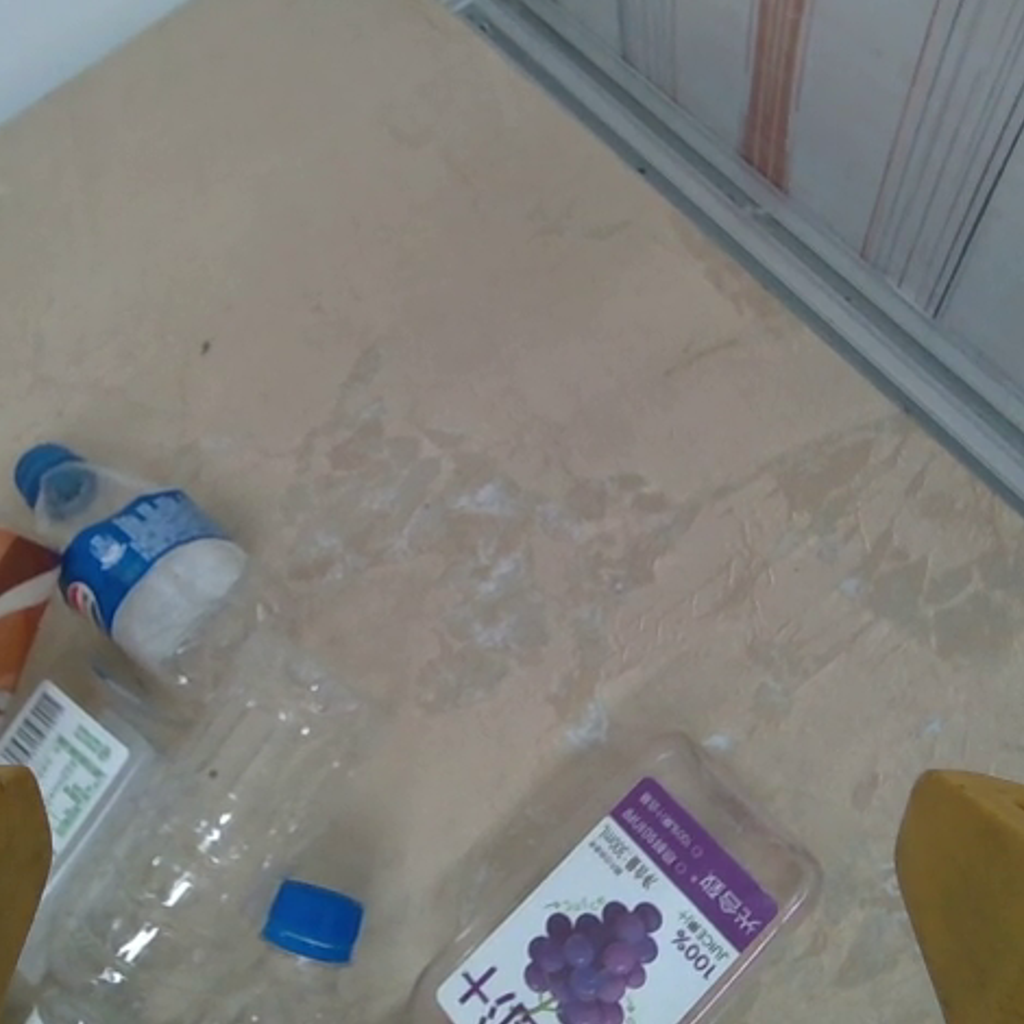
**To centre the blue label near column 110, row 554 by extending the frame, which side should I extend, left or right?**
left

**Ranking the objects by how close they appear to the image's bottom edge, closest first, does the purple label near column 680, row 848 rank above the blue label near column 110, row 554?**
yes

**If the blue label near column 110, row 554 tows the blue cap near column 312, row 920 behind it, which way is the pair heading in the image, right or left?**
left

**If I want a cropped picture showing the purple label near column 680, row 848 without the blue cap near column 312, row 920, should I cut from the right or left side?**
left

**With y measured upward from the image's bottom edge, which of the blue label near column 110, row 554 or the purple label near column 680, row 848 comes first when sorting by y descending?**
the blue label

